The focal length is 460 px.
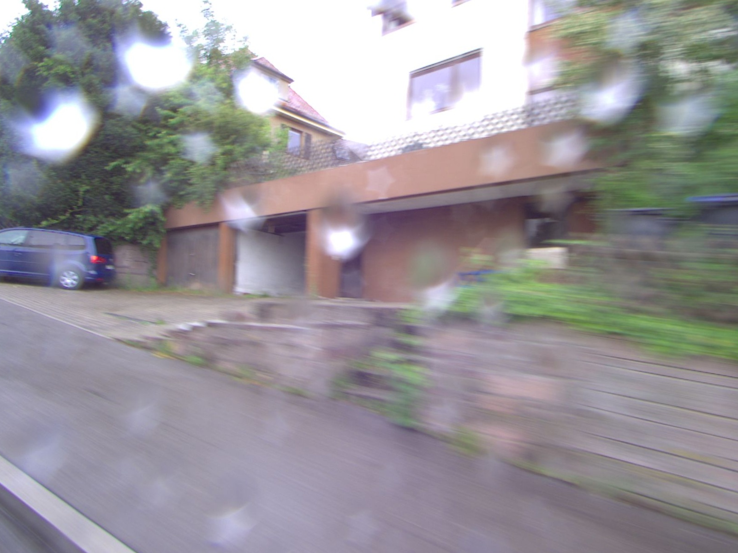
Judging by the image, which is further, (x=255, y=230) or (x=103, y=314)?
(x=255, y=230)

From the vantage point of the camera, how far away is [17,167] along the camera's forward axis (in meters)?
13.9

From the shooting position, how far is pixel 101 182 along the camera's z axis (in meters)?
14.8

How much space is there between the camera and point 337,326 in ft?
16.2

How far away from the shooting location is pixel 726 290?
3.06 m

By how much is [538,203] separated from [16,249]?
13.9m

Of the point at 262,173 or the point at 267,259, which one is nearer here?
the point at 262,173

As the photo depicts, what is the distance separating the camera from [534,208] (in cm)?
1012

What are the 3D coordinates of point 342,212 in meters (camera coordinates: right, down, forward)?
(-0.69, -1.63, 12.06)

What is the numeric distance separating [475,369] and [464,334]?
301 mm

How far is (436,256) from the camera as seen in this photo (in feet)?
37.3

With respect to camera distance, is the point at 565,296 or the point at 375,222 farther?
the point at 375,222

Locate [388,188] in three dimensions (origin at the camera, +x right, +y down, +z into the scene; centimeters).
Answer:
(43, -190, 1024)

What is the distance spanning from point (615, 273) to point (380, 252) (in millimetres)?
9225

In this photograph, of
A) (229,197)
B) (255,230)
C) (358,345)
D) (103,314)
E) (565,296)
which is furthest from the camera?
(255,230)

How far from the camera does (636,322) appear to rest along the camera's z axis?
10.8 ft

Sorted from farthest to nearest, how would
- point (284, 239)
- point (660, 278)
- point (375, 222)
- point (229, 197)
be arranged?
1. point (284, 239)
2. point (229, 197)
3. point (375, 222)
4. point (660, 278)

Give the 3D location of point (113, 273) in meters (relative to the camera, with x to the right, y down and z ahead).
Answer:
(-7.92, -0.09, 14.20)

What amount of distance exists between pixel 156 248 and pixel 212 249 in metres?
3.02

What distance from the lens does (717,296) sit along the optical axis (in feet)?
10.1

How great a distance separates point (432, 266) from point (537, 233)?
2595 millimetres

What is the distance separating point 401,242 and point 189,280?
754 centimetres

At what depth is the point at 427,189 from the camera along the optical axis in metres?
9.62
